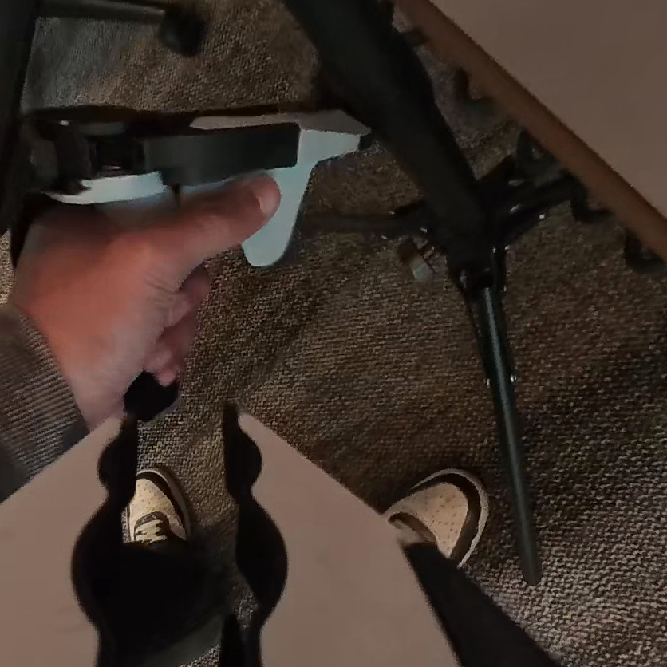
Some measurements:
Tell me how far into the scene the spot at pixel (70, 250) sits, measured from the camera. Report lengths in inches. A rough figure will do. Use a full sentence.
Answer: The depth of the spot at pixel (70, 250) is 9 in.
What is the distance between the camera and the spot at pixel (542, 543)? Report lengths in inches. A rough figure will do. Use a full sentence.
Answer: The range from the camera to the spot at pixel (542, 543) is 31 in.
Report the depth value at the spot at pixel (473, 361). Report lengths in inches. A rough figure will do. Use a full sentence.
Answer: Looking through the camera, the spot at pixel (473, 361) is about 34 in away.
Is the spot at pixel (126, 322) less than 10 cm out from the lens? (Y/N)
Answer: N
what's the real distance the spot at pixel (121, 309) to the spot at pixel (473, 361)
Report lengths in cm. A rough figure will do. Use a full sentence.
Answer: A straight line from the spot at pixel (121, 309) to the spot at pixel (473, 361) would be 67 cm long.
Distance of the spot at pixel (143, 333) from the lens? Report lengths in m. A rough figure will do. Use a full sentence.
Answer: From the viewpoint of this photo, the spot at pixel (143, 333) is 0.24 m away.
